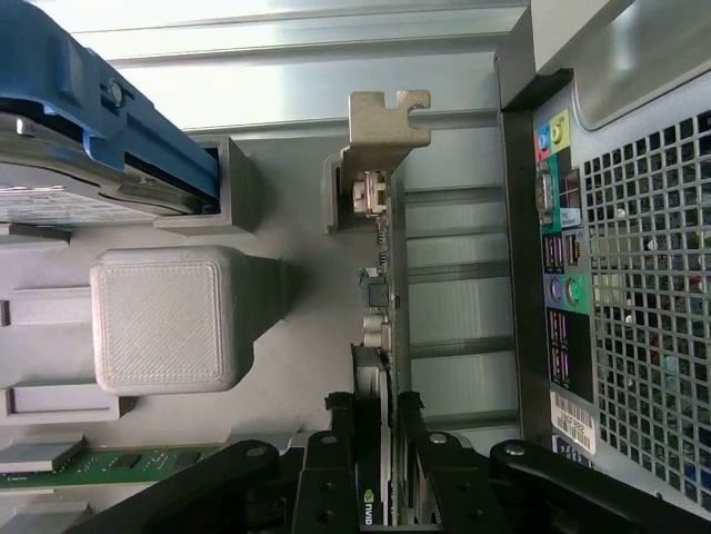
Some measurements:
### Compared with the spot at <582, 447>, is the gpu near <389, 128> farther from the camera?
nope

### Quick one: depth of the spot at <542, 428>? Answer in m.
The camera is separated from the spot at <542, 428> by 0.215 m.

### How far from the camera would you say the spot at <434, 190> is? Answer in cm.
The spot at <434, 190> appears at a camera distance of 22.9 cm.

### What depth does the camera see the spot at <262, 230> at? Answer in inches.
Along the camera's viewing axis, the spot at <262, 230> is 8.7 in out.

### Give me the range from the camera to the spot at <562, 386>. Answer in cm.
From where the picture was taken, the spot at <562, 386> is about 20.1 cm away.

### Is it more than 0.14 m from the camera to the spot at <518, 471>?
nope

